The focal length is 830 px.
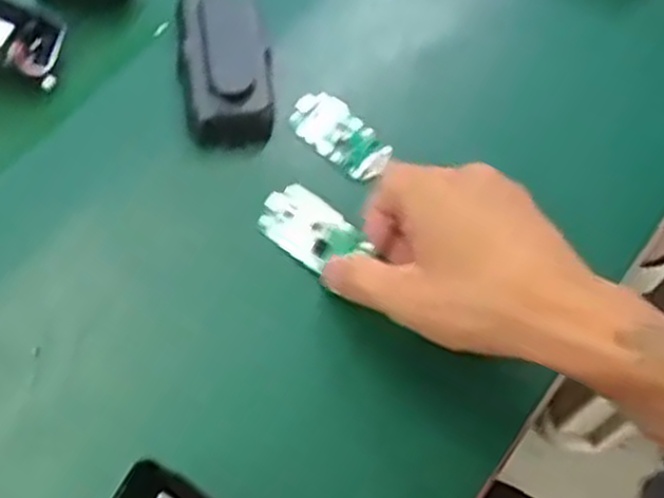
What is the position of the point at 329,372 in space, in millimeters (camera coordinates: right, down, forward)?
(-2, 65, 433)

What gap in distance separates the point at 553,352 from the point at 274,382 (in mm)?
141

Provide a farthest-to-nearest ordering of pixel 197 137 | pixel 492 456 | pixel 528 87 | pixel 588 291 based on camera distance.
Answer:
pixel 528 87 → pixel 197 137 → pixel 492 456 → pixel 588 291

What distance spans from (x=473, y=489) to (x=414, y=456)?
0.106 ft

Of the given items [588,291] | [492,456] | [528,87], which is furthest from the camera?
[528,87]

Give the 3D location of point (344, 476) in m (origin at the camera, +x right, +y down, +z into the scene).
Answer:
(0.006, 0.118, 0.427)

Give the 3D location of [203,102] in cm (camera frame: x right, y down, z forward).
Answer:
(-7.2, -8.0, 45.9)

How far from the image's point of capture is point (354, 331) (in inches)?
17.08

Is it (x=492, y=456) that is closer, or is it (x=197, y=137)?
(x=492, y=456)

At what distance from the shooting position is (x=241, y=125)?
464 mm

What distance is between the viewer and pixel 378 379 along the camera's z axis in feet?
1.418

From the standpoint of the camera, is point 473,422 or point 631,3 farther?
point 631,3

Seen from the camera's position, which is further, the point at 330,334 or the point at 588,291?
the point at 330,334

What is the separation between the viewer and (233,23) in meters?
0.497

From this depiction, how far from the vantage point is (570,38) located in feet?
1.954

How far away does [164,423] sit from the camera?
41.9 centimetres

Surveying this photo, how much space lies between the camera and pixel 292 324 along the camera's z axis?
433 millimetres

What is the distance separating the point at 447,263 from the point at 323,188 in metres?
0.124

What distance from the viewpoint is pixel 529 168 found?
564 mm

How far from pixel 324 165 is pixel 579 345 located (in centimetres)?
18.2

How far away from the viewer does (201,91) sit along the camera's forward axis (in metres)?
0.462

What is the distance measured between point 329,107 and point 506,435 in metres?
0.207

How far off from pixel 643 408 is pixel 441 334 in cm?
8.8
